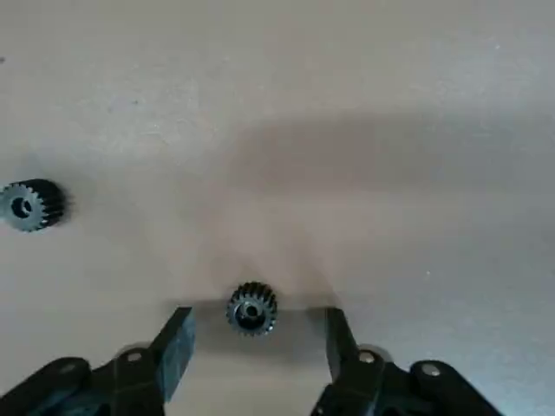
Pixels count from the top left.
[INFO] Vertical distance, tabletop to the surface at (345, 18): 0 centimetres.
